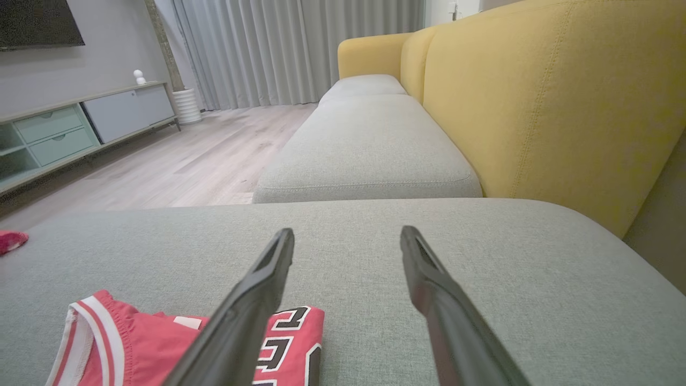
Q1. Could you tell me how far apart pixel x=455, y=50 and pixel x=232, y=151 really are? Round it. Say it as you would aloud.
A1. sixty-seven inches

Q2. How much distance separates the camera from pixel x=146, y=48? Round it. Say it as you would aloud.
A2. one hundred seven inches

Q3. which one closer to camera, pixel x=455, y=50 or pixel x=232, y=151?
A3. pixel x=455, y=50

